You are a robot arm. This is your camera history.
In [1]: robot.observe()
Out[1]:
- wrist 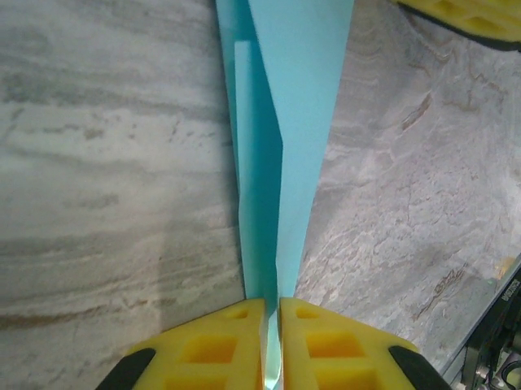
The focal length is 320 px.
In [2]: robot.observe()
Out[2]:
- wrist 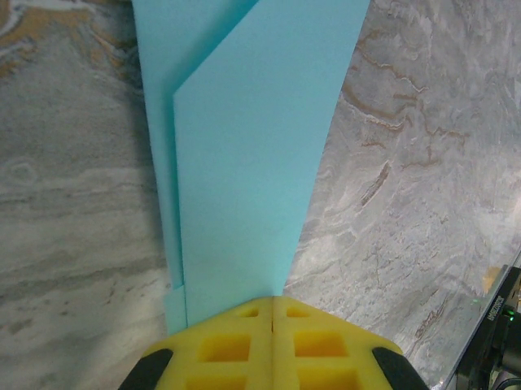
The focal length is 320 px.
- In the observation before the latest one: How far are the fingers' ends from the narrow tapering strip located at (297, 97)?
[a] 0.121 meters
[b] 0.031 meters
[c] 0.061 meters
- c
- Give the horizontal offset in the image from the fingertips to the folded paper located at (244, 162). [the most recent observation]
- Left 0.006 meters
